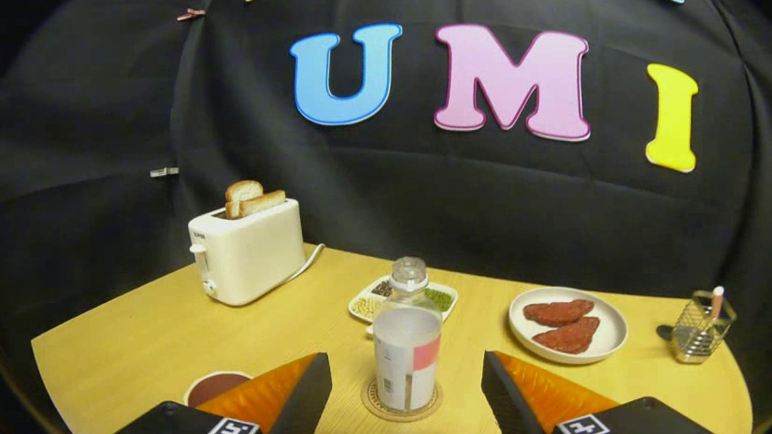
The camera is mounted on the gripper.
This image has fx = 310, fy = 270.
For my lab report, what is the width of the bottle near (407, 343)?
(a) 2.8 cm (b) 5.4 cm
(b)
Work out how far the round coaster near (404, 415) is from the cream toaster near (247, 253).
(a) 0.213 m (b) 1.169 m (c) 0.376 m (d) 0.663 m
(c)
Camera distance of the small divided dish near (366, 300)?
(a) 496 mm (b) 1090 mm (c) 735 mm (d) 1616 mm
(a)
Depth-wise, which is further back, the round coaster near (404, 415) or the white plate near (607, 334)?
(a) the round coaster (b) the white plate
(b)
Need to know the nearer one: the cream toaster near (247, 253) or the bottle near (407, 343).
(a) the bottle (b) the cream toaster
(a)
